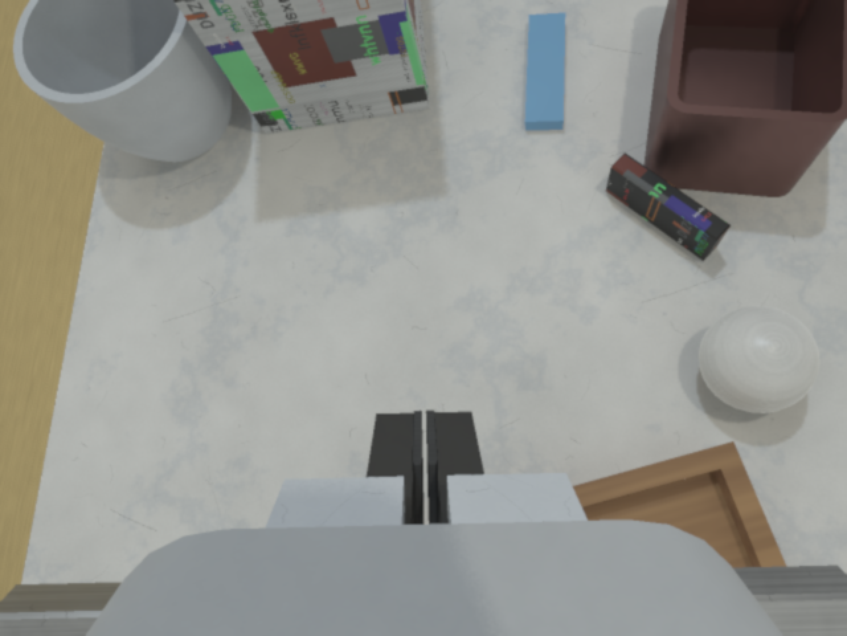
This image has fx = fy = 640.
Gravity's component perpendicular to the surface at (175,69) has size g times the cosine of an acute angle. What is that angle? about 89 degrees
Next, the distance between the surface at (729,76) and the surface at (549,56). about 8.1 cm
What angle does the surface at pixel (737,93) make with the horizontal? about 0 degrees
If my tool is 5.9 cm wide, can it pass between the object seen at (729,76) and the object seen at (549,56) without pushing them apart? no
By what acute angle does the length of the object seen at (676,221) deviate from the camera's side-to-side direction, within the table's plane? about 45 degrees
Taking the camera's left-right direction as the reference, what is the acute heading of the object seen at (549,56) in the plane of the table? about 85 degrees
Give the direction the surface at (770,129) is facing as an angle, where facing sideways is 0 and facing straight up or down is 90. about 0 degrees
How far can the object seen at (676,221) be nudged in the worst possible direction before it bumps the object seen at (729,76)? about 0.7 cm
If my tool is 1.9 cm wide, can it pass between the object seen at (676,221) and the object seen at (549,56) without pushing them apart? yes
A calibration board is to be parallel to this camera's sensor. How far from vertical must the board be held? about 70 degrees
